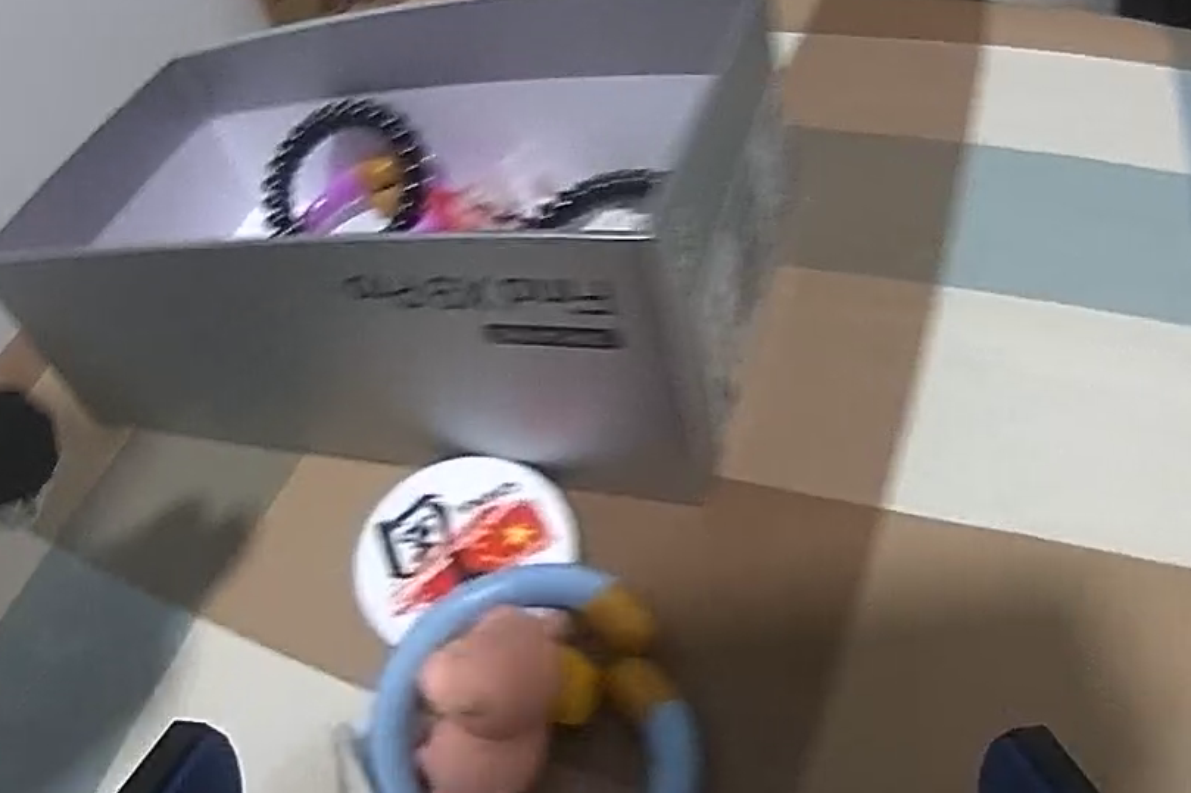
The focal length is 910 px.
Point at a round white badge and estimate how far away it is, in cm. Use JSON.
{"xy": [467, 553], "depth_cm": 16.5}
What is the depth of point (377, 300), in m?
0.148
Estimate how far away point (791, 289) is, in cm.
20.0
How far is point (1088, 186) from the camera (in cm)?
20.1
